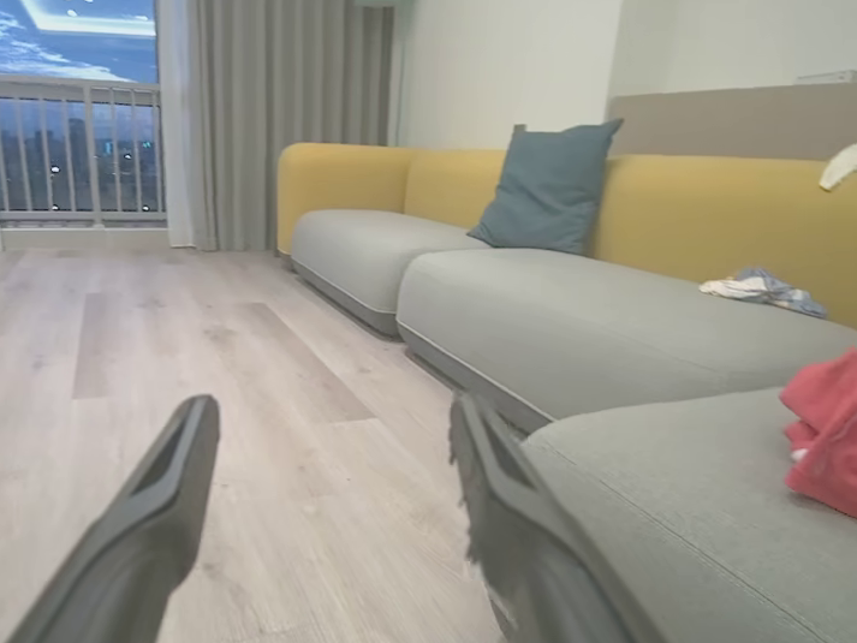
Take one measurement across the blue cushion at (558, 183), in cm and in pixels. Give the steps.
True span ≈ 36.9 cm
Endpoints: (502, 170), (603, 195)
Span in pixels = √((603 − 502)² + (195 − 170)²) = 104 px
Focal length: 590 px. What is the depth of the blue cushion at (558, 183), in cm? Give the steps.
Distance from the camera = focal length × true span / span in pixels = 590 × 36.9 / 104 = 209.3 cm
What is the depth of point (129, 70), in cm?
349.7
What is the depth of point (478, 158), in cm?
248.4
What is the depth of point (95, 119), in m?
3.478
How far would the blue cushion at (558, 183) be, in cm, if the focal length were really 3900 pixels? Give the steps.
Distance from the camera = focal length × true span / span in pixels = 3900 × 36.9 / 104 = 1383.8 cm
